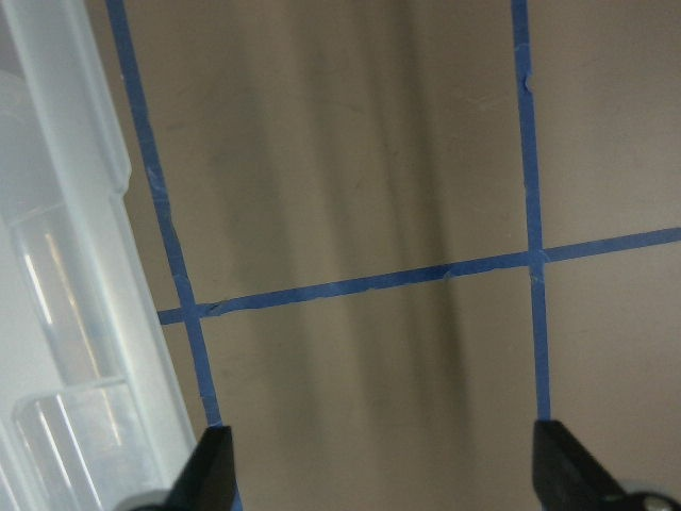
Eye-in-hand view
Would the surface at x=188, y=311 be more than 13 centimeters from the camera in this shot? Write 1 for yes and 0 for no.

1

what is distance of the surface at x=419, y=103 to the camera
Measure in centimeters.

about 30.9 centimeters

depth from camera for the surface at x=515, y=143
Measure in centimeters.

about 31.9 centimeters

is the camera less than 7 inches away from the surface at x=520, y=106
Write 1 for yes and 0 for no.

0

